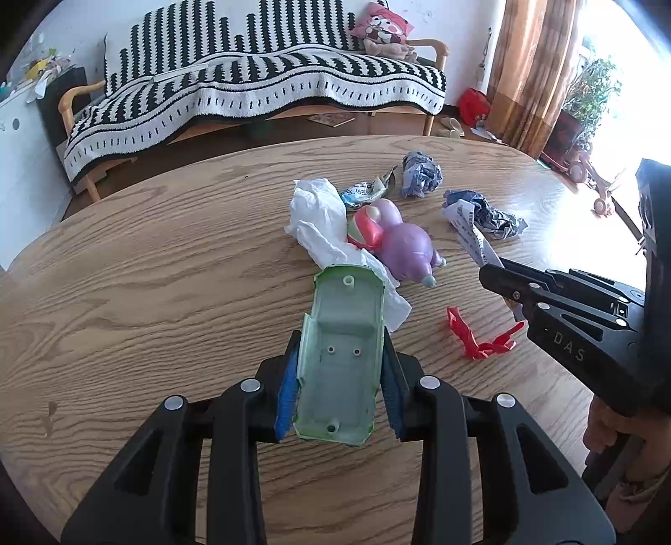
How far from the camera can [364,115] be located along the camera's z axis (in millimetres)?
1546

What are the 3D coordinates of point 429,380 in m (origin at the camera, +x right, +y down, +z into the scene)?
(0.031, 0.036, 0.077)

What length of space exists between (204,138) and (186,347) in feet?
4.78

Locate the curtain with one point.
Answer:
(524, 71)

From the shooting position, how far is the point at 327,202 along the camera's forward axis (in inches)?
7.19

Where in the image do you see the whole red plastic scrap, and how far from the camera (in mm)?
(471, 343), 157 mm

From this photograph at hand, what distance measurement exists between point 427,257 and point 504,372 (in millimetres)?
107

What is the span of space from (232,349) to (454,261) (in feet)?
0.63

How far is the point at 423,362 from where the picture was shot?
0.16m

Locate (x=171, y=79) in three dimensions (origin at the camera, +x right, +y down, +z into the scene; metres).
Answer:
(-0.589, -0.685, 0.580)

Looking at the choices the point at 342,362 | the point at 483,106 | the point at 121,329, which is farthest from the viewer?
the point at 483,106

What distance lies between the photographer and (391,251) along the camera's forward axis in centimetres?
16.5

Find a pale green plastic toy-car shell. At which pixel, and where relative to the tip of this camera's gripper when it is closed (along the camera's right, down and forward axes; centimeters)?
(342, 356), offset (0.2, 0.0, -3.0)

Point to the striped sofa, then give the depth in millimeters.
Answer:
(252, 80), 645 millimeters

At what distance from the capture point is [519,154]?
422 millimetres

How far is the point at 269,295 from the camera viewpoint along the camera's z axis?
0.18 meters

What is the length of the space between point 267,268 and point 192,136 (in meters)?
0.82

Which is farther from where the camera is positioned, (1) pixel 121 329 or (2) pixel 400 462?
(1) pixel 121 329

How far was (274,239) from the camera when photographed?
21.1 cm

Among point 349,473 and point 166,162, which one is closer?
point 349,473

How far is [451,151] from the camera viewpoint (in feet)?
1.15
